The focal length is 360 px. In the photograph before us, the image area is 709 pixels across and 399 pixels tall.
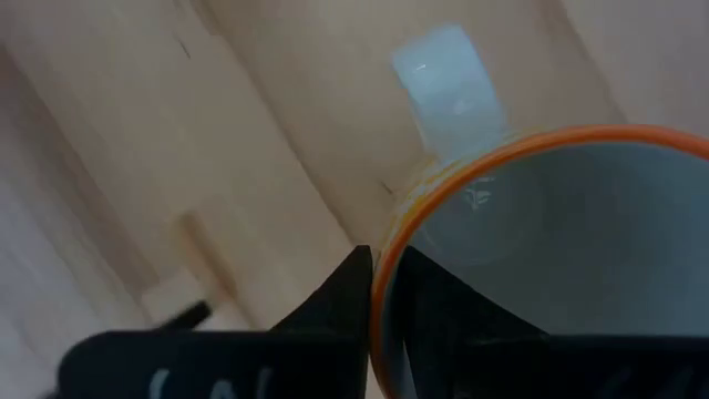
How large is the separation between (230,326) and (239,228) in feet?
0.197

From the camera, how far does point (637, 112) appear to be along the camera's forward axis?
158 millimetres

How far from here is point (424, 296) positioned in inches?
2.98

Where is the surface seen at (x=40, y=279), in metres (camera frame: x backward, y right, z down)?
(-0.227, -0.202, 0.049)

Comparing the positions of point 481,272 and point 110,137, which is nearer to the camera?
point 481,272

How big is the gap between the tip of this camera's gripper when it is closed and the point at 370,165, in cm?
8.1

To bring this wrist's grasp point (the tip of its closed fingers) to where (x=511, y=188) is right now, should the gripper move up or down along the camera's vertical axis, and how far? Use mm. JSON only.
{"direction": "up", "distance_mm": 26}

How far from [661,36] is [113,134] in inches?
10.80

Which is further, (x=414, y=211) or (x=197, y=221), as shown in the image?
(x=197, y=221)

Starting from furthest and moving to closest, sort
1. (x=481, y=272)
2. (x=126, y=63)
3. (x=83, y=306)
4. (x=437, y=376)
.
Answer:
(x=83, y=306) > (x=126, y=63) > (x=481, y=272) > (x=437, y=376)

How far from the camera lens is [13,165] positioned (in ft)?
0.705

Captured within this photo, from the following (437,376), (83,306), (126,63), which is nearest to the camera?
(437,376)

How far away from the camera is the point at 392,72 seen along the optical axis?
17.2 centimetres

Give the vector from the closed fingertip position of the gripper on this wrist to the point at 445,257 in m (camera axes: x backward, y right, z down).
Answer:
(-0.063, 0.033, 0.007)

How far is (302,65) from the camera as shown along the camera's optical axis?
0.583 ft

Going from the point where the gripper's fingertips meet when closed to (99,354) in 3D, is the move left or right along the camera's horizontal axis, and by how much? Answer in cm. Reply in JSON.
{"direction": "left", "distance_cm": 3.5}

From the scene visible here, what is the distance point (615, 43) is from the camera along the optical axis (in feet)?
0.507

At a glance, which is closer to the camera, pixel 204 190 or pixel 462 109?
pixel 462 109

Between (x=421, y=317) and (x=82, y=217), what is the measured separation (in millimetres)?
226

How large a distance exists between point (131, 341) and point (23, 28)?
0.257 meters

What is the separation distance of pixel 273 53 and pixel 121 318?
186 millimetres

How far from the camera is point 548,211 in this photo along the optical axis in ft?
0.512

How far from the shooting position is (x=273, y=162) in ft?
0.620

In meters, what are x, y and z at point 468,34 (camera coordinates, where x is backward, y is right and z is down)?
(-0.164, 0.051, -0.077)

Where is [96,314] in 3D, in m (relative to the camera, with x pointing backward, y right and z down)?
(-0.224, -0.165, 0.070)

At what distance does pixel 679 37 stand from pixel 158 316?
0.985 ft

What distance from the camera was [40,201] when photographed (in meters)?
0.216
